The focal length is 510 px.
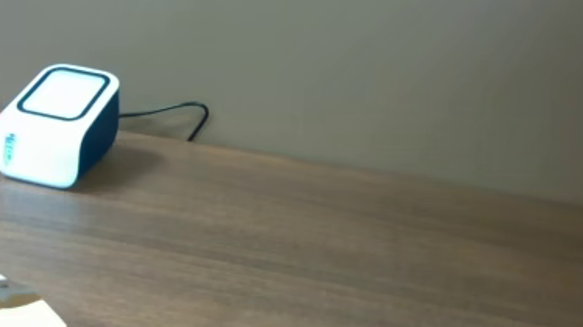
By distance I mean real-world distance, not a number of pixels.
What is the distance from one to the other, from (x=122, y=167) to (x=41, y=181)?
0.086m

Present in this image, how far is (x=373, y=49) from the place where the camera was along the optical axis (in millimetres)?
581

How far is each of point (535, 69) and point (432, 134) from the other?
0.435 ft

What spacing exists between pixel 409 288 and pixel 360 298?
0.160ft

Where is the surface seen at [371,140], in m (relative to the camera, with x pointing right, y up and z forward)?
(0.098, 0.027, 0.626)

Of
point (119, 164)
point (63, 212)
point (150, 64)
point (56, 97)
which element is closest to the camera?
point (63, 212)

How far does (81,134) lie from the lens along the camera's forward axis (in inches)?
18.35

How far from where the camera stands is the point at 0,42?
23.54 inches

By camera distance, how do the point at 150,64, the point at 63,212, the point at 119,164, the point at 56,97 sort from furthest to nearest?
the point at 150,64 > the point at 119,164 > the point at 56,97 > the point at 63,212

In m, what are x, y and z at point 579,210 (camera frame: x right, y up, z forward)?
(0.351, -0.058, 0.627)

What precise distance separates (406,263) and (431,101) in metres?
0.225

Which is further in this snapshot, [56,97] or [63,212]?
[56,97]

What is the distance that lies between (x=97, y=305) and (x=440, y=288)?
278 mm

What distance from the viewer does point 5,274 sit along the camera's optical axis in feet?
1.179

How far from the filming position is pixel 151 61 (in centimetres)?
59.9

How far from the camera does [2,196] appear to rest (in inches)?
17.79

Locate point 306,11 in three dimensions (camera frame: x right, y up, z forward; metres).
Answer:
(0.016, 0.169, 0.568)

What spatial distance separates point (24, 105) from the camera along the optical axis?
484 millimetres

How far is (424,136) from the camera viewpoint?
2.038 ft

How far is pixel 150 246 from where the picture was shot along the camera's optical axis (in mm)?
420

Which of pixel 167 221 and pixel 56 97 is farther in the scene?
pixel 56 97

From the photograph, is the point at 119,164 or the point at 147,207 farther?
the point at 119,164

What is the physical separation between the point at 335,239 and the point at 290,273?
0.077 meters
